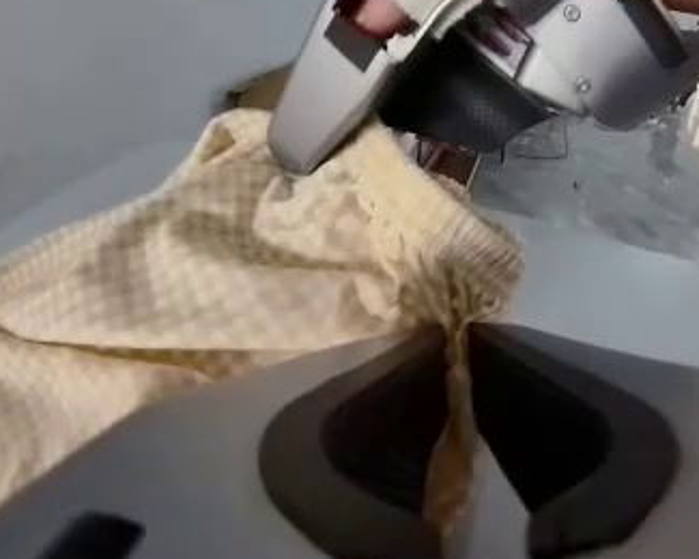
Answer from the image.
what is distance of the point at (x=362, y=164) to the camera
That's 5.2 inches.

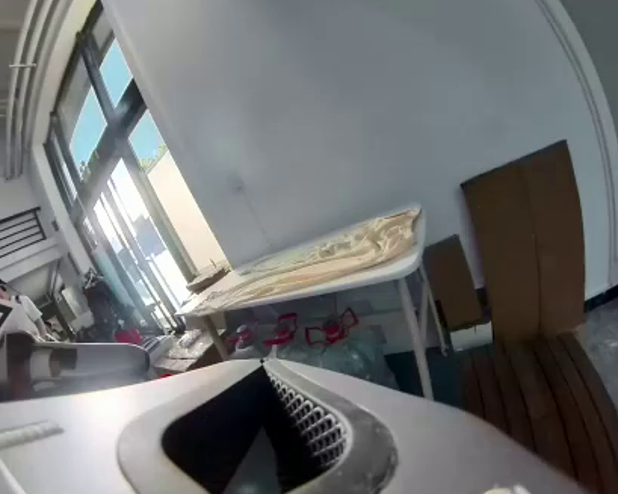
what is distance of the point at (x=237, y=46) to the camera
That's 40.2 inches.

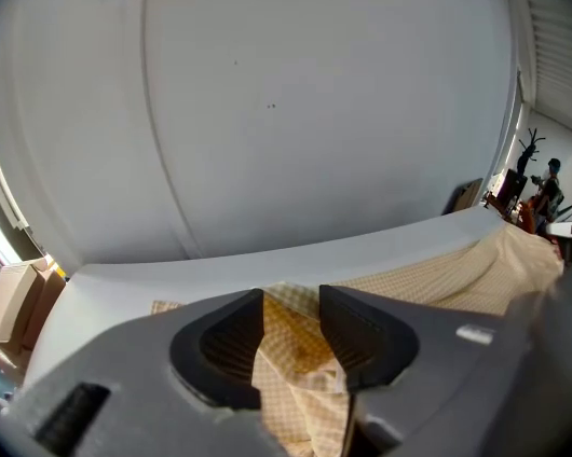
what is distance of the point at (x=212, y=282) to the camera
That's 8.9 inches.

